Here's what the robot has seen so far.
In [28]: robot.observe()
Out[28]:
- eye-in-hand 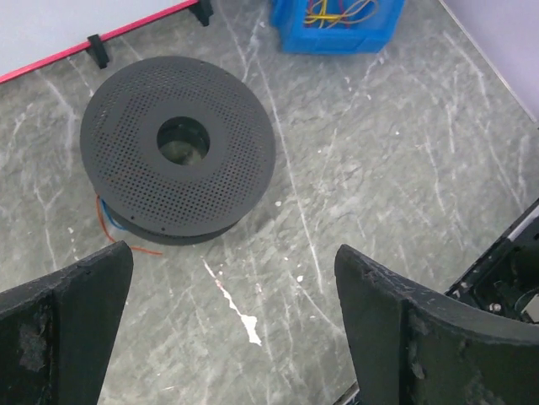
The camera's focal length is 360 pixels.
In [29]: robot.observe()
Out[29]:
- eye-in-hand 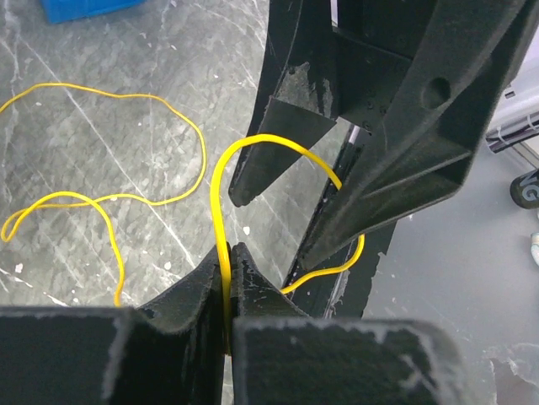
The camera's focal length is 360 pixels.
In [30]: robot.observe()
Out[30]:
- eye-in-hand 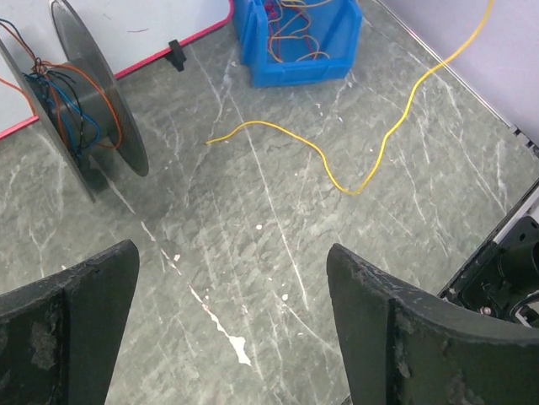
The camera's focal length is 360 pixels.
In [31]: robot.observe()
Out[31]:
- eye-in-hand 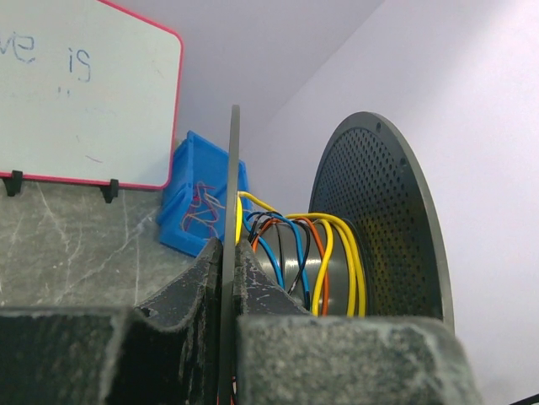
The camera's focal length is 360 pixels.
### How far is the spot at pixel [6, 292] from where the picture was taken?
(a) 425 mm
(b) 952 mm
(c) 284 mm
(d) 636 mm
(a)

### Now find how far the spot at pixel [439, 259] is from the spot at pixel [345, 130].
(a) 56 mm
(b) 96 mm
(b)

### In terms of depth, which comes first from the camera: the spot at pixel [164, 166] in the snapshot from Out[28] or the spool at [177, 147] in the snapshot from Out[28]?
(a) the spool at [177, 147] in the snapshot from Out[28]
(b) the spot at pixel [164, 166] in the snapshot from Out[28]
(b)

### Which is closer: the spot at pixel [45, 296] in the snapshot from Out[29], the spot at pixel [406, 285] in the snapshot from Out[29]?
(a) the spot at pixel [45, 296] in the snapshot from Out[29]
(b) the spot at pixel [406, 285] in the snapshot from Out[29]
(a)

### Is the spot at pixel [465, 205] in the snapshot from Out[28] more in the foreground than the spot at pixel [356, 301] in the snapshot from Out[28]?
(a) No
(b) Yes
(a)

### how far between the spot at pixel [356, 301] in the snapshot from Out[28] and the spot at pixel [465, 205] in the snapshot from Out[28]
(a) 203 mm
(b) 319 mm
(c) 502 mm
(c)

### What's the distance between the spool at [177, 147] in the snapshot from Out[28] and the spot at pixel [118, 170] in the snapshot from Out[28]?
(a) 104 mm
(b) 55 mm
(a)

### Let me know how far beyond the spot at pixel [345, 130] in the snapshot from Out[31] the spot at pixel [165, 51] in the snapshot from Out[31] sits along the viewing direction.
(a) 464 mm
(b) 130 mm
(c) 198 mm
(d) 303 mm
(a)

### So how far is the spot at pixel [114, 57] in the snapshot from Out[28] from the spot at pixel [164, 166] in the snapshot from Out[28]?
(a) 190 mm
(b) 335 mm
(a)

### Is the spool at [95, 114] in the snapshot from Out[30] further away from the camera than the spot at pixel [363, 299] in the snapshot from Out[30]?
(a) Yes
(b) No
(a)

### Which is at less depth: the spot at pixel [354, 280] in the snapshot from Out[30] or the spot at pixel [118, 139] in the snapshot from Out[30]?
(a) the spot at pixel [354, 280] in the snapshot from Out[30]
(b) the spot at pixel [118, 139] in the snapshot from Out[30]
(a)

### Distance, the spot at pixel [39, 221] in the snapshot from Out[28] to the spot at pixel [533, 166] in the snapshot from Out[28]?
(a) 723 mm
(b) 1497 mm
(a)

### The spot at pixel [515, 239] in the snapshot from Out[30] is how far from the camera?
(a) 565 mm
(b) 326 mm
(a)

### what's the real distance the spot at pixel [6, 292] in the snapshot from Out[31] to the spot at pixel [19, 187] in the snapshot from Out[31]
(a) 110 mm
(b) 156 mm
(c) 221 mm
(b)

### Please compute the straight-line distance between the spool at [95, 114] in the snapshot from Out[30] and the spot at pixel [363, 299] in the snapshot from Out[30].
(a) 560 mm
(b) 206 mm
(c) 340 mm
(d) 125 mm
(c)

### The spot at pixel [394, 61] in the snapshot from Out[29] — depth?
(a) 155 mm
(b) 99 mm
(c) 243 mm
(a)

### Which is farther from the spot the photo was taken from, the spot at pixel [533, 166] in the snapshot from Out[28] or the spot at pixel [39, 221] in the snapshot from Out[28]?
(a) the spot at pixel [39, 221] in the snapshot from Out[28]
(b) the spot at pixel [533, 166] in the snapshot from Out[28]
(b)

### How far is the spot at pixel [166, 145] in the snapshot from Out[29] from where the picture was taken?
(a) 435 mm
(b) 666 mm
(a)

